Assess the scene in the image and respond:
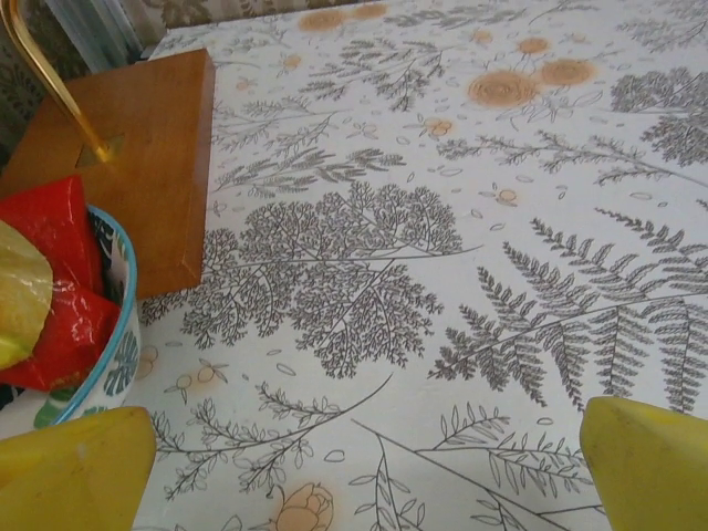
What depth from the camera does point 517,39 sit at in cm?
29.7

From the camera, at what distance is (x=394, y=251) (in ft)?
0.65

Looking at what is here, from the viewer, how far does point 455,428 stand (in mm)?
147

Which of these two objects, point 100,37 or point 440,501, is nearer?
point 440,501

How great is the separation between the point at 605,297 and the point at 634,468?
0.11 metres

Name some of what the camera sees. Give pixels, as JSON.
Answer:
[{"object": "gold wire", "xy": [50, 77]}]

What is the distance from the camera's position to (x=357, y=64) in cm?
30.7

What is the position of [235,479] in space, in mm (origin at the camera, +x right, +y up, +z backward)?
(-42, -74, -148)

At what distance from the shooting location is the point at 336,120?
270 millimetres

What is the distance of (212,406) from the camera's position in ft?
0.54

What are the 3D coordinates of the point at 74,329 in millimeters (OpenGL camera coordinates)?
(-98, -22, -148)

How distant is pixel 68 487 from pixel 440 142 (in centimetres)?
22.3

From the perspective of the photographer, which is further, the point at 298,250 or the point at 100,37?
the point at 100,37

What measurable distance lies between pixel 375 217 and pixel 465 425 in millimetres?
106

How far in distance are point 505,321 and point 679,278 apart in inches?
2.82

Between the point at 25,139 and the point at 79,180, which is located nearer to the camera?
the point at 79,180

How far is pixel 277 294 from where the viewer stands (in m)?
0.19

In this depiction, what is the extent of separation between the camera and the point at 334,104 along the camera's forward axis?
0.28 meters
